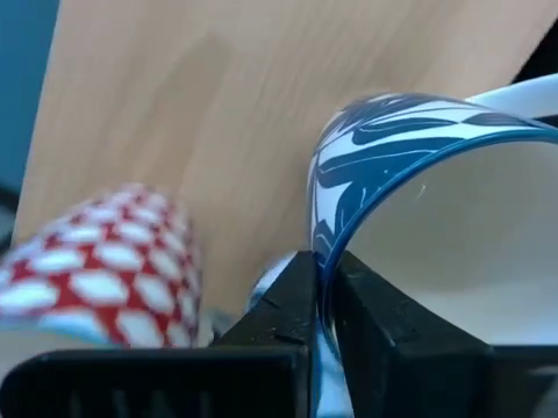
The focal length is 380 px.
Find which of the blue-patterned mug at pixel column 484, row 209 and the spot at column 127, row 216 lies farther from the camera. the spot at column 127, row 216
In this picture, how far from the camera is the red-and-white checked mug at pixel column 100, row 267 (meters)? 0.123 m
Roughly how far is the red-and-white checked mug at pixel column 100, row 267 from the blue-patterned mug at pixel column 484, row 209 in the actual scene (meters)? 0.130 m
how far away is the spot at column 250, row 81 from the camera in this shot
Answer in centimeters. 18.0 cm
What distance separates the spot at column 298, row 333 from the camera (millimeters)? 62 mm
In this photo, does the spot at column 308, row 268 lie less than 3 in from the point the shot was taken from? nope
